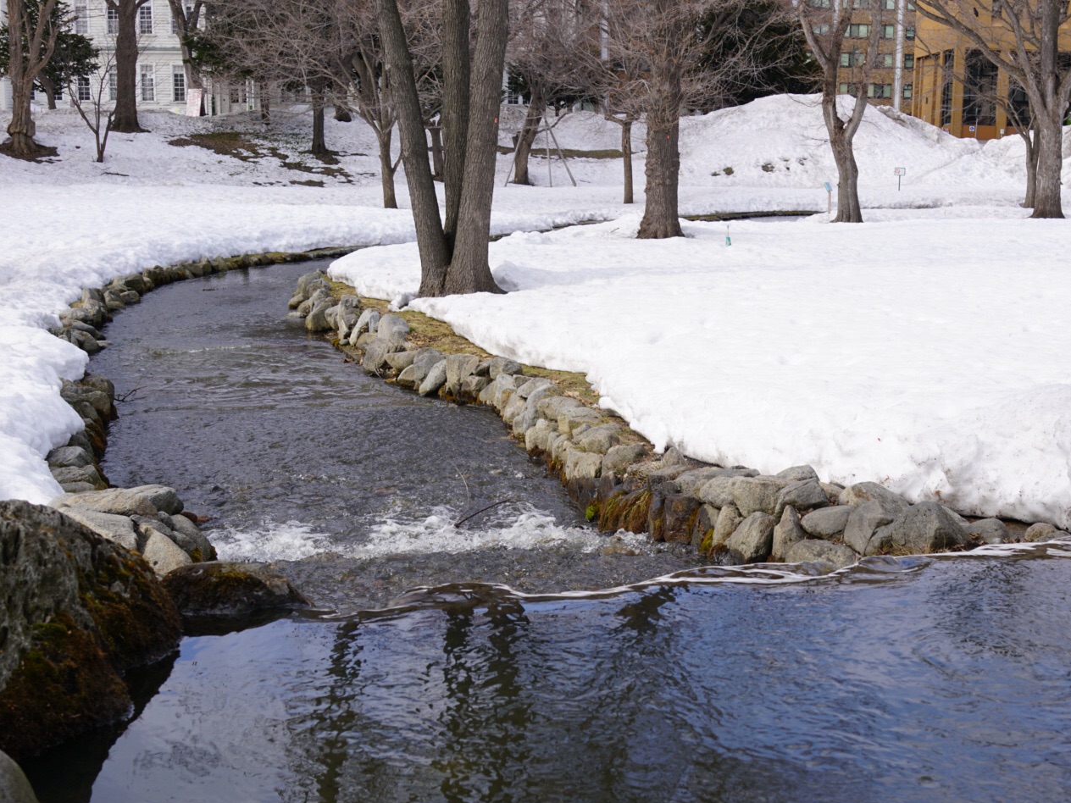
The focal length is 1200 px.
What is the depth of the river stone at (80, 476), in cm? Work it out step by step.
Opposite edges: (53, 476), (100, 476)
Actual size ≈ 33.7 cm
Apparent size = 100 - 53 = 47 px
Depth = focal length × actual size / apparent size = 1200 × 33.7 / 47 = 860.4 cm
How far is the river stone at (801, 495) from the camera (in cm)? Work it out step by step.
Opposite edges: (774, 509), (828, 500)
Actual size ≈ 35.3 cm
Apparent size = √((828 - 774)² + (509 - 500)²) = 55 px
Depth = focal length × actual size / apparent size = 1200 × 35.3 / 55 = 770.2 cm
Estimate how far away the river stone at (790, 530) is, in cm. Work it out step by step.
Opposite edges: (798, 512), (774, 560)
Actual size ≈ 33.2 cm
Apparent size = √((798 - 774)² + (560 - 512)²) = 54 px
Depth = focal length × actual size / apparent size = 1200 × 33.2 / 54 = 737.8 cm
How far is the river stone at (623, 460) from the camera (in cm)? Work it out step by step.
Opposite edges: (602, 476), (642, 444)
Actual size ≈ 38.6 cm
Apparent size = √((642 - 602)² + (476 - 444)²) = 51 px
Depth = focal length × actual size / apparent size = 1200 × 38.6 / 51 = 908.2 cm
